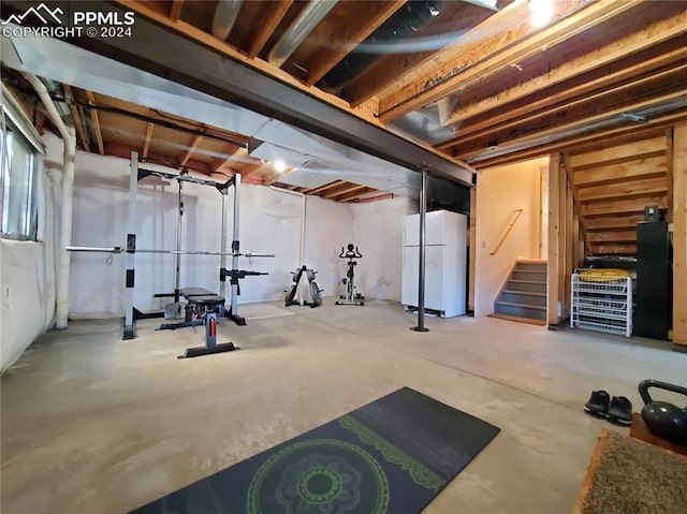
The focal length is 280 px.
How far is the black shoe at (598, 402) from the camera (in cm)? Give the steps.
Edges: (602, 390), (594, 416)
Physical size across the line of sight ≈ 17.6 cm
Apparent size = √((602 - 594)² + (416 - 390)²) = 27 px
Distance from the camera = focal length × physical size / apparent size = 280 × 17.6 / 27 = 182.5 cm
